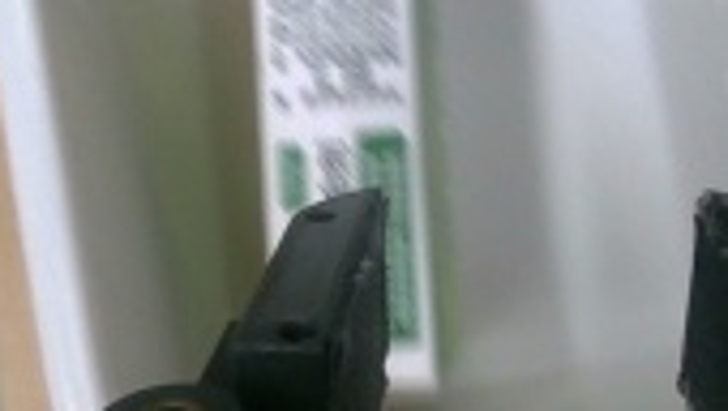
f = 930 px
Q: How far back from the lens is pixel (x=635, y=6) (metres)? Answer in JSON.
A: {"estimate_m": 0.254}
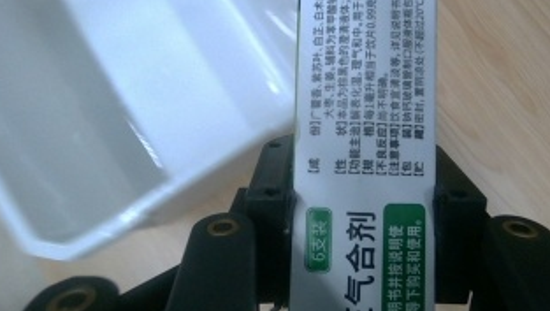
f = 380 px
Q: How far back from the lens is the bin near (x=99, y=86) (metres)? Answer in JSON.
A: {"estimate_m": 0.329}
